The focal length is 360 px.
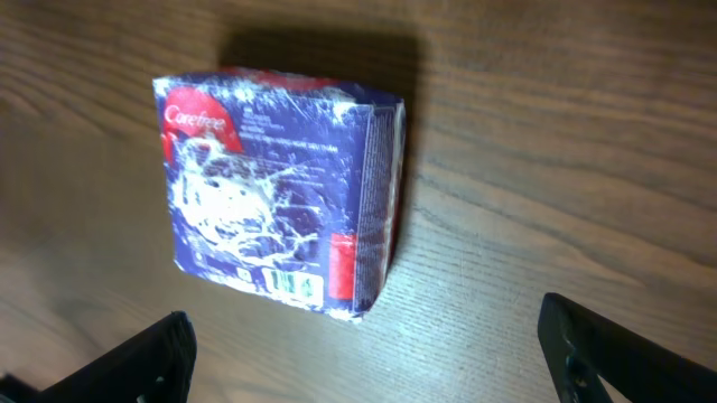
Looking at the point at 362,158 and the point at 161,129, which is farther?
the point at 161,129

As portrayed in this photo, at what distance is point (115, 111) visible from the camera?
10.99 inches

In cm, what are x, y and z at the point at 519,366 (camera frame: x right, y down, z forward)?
(10.3, 10.5, 22.7)

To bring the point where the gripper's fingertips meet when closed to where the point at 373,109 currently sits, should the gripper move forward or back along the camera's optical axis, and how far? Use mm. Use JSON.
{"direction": "forward", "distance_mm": 62}

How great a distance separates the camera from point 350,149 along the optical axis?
0.161 metres

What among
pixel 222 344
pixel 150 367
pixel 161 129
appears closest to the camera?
pixel 150 367

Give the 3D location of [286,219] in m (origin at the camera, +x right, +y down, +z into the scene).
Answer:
(-0.034, 0.010, 0.179)

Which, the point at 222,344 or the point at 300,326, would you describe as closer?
the point at 300,326

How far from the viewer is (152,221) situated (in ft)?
0.990

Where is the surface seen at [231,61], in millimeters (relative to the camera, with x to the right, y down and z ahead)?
(-79, -89, 232)

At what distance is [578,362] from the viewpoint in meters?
0.081

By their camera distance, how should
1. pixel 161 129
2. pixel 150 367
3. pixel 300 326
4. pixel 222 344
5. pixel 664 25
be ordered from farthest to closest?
pixel 222 344 > pixel 300 326 > pixel 161 129 > pixel 664 25 > pixel 150 367

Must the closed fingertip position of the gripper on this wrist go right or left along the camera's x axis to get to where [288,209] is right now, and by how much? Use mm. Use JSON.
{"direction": "left", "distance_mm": 32}

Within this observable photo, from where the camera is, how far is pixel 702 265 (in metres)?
0.177

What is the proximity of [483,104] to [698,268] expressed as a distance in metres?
0.133

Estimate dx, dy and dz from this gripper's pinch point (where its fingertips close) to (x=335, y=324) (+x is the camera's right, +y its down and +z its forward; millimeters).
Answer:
(-14, 57, 173)

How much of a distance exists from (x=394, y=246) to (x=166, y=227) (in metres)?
0.193

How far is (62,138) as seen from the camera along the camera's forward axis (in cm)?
31.0

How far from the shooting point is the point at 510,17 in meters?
0.174

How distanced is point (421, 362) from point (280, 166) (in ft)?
0.563

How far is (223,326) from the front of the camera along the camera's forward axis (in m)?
0.311

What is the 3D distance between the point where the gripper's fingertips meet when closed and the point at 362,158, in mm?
87

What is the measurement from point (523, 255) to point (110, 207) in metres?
0.330

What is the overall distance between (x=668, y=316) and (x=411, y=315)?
138 mm

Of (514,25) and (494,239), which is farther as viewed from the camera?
(494,239)

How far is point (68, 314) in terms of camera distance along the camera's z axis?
15.47 inches

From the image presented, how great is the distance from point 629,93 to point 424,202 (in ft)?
0.366
